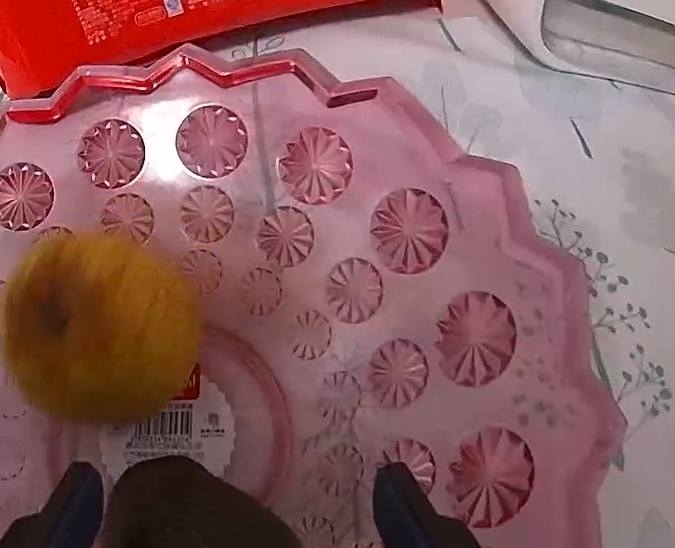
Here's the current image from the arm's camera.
The spot at x=79, y=399 vs the spot at x=323, y=147: is the first one nearer the camera?
Options: Yes | No
Yes
camera to the spot at x=280, y=505 distance pls
Options: 0.50 meters | 0.28 meters | 0.89 meters | 0.16 meters
0.16 meters
Depth comparison between the spot at x=210, y=310 and the spot at x=47, y=299: which is farther?
Options: the spot at x=210, y=310 | the spot at x=47, y=299
the spot at x=210, y=310
Range to the spot at x=563, y=473?
Options: 0.03 meters | 0.11 meters | 0.02 meters | 0.06 meters
0.11 meters
Looking at this photo, what's the depth of the spot at x=90, y=495?
Options: 0.17 meters | 0.09 meters
0.09 meters
Not the pixel distance, the real one: how far is the spot at x=79, y=399 from the spot at x=280, y=505?
Options: 0.05 meters | 0.13 meters | 0.21 meters | 0.08 meters
0.08 meters
Taking depth into account, what's the distance between the spot at x=47, y=299 and the spot at x=323, y=147?
Options: 0.22 meters | 0.15 meters | 0.11 meters
0.11 meters
